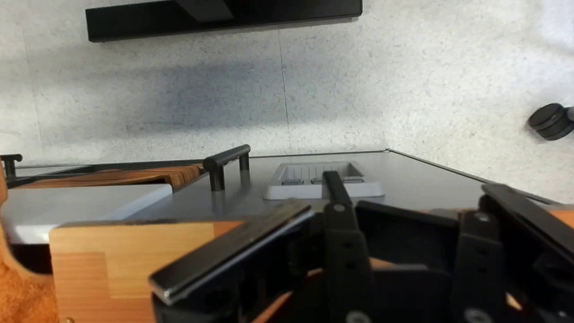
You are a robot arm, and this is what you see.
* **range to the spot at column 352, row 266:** 86 millimeters
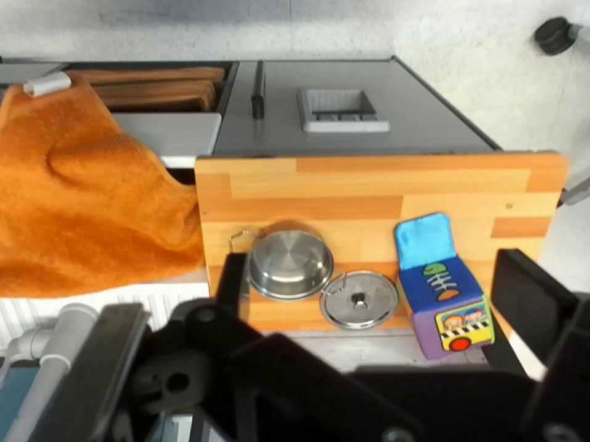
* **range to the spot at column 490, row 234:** 528 millimeters
